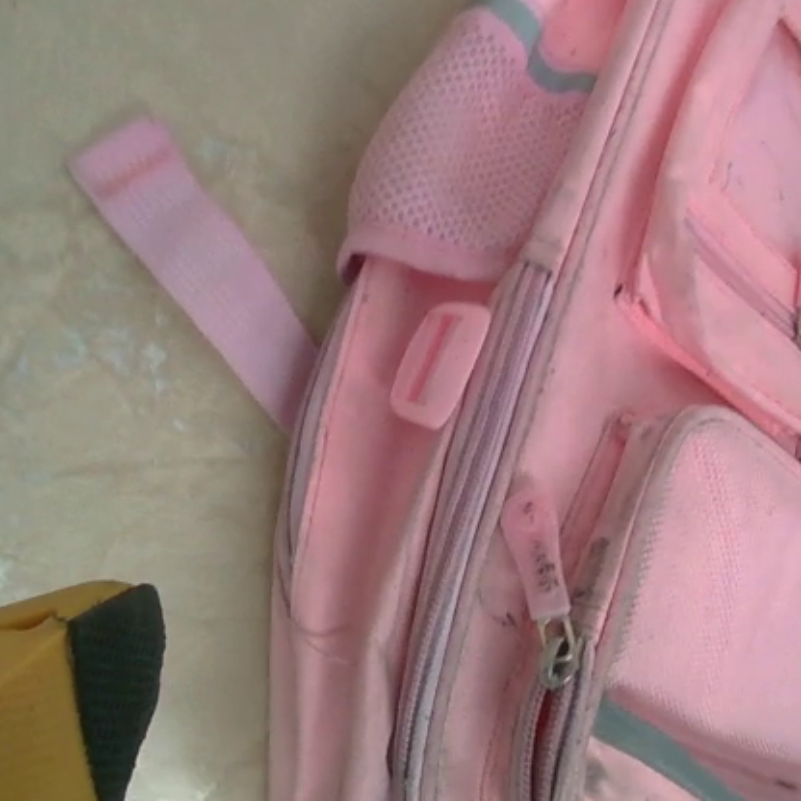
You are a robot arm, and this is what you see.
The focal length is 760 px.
- In a 1x2 grid whose cells are indexed by decreasing x, which cell contains the backpack @ 636,386, column 1 or column 0?
= column 0
- Suppose the backpack @ 636,386 gets flicked horizontally so it crosses the whole picture before leaving. Does it go right or left?
= left
